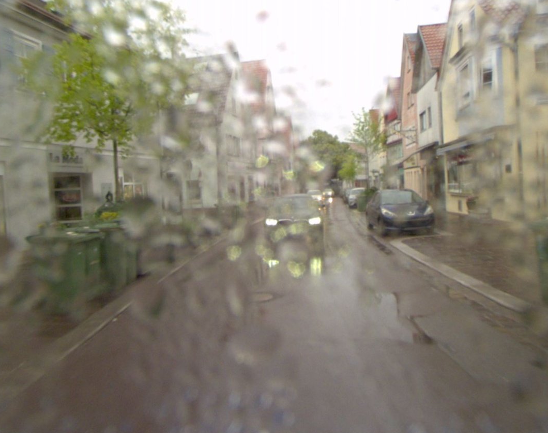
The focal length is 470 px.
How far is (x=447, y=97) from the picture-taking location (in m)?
23.9

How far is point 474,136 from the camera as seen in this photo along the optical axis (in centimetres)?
1704

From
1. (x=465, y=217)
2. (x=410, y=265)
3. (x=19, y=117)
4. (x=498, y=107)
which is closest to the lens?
(x=410, y=265)

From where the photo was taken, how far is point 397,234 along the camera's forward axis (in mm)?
14781

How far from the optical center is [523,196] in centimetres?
1543

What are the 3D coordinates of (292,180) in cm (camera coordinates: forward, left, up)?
(6249, -236, 482)

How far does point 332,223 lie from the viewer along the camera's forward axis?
23.0 meters

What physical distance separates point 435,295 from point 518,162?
979cm

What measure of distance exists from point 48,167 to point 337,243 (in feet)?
28.7

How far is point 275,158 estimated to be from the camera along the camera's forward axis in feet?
162

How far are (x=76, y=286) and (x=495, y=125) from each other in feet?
49.2

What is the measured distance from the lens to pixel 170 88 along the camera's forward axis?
8735 millimetres

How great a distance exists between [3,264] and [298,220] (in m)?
8.20

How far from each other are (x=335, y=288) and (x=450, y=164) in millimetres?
17537

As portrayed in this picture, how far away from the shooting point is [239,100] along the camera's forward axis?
1356 inches

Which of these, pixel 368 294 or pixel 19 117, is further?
pixel 19 117

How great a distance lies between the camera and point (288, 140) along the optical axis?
60.8m

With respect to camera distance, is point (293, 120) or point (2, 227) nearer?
point (2, 227)

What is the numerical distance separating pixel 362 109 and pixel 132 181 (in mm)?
19399

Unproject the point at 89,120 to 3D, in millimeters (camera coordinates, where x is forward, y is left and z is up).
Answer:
(9113, 3678, 1896)

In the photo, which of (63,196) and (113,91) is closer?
(113,91)

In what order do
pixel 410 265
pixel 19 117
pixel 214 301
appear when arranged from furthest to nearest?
pixel 19 117
pixel 410 265
pixel 214 301

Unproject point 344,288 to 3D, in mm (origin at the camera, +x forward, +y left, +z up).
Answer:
(8349, -1204, -1254)
